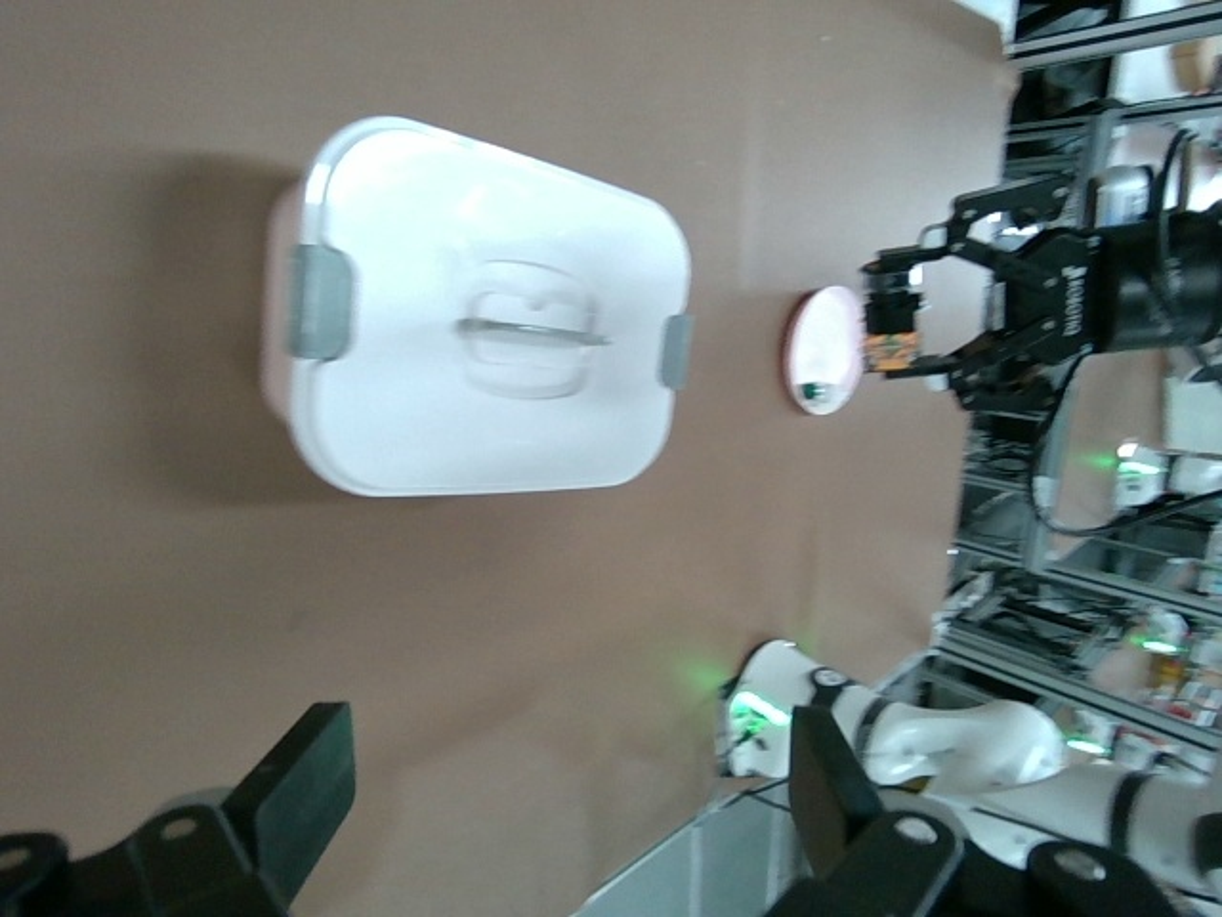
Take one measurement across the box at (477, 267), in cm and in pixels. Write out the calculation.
Physical size ≈ 23.8 cm
Edges: (470, 493), (482, 141)
Size in the image = √((482 - 470)² + (493 - 141)²) = 352 px
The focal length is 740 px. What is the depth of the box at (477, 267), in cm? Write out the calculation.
Distance from the camera = focal length · physical size / size in the image = 740 · 23.8 / 352 = 50.0 cm
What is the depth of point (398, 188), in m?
0.452
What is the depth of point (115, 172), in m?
0.479
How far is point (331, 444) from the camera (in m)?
0.453
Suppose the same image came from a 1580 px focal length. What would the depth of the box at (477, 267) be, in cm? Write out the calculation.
Distance from the camera = focal length · physical size / size in the image = 1580 · 23.8 / 352 = 106.8 cm
